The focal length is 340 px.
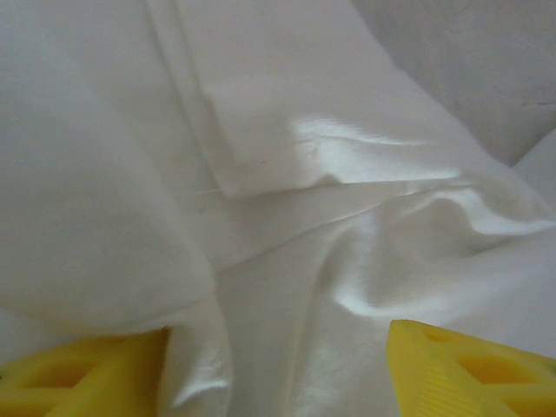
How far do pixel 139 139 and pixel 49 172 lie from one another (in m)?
0.023

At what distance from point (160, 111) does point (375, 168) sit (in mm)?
67

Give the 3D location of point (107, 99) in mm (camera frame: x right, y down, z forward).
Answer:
(-42, -28, 86)

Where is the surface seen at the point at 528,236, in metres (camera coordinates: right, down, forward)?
(0.100, 0.011, 0.132)

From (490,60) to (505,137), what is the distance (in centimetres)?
2.8

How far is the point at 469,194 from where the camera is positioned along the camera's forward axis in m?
0.121

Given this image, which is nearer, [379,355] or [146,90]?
[146,90]

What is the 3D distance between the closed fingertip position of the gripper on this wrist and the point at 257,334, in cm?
1.2

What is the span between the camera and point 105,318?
8.4 cm

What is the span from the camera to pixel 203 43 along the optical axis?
0.093 meters

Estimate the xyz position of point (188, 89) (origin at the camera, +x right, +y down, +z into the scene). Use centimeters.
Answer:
(-2.3, -3.3, 9.3)

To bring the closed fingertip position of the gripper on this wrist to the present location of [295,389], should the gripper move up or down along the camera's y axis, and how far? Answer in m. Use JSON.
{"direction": "down", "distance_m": 0.022}

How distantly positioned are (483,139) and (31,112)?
139mm

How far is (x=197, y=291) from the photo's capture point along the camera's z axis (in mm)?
94

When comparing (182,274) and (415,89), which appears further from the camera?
(415,89)

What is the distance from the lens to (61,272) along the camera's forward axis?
0.080m

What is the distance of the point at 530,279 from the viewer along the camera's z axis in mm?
133

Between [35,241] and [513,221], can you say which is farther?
[513,221]

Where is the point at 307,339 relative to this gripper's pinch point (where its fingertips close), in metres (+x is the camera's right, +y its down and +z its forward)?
(0.010, 0.006, 0.015)

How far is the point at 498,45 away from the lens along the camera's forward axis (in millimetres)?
121

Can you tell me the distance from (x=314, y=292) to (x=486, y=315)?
0.074m

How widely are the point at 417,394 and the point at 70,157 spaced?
0.324 feet

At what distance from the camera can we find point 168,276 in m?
0.090

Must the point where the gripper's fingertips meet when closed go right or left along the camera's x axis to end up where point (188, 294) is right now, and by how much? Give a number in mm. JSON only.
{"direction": "left", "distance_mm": 24}

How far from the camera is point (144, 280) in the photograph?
87mm
